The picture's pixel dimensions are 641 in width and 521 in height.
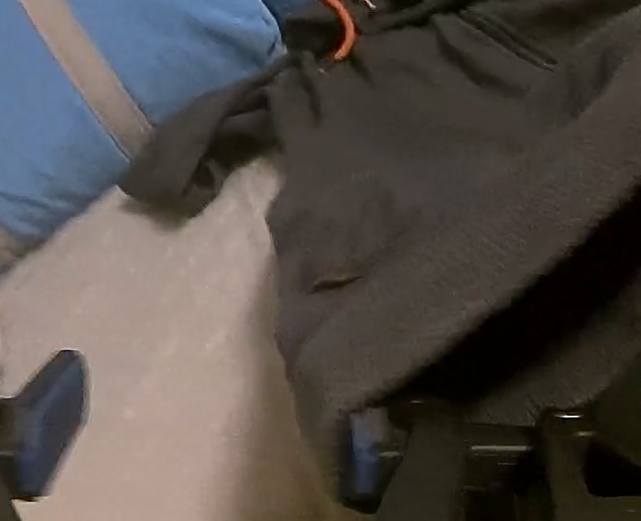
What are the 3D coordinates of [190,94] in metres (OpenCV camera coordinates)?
(-0.123, -0.160, 0.634)

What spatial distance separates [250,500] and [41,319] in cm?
33.8

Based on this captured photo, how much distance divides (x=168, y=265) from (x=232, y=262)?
0.073 meters

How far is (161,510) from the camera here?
1.039ft

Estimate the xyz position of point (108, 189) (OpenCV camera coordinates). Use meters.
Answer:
(-0.214, -0.071, 0.665)

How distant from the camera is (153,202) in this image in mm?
572

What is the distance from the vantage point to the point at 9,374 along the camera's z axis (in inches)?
20.40

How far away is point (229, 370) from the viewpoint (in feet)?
1.210

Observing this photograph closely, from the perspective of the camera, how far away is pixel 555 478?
0.080m

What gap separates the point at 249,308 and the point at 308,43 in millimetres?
271

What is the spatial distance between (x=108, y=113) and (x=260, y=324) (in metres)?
0.346

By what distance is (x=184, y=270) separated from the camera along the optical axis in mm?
478

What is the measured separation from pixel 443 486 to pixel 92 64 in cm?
61.4

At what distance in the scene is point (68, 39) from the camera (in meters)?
0.596

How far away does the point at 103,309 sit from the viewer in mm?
504

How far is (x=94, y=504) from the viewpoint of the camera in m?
0.345

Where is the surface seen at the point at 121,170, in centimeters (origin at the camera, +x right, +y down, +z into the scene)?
(-19.9, -9.0, 65.9)
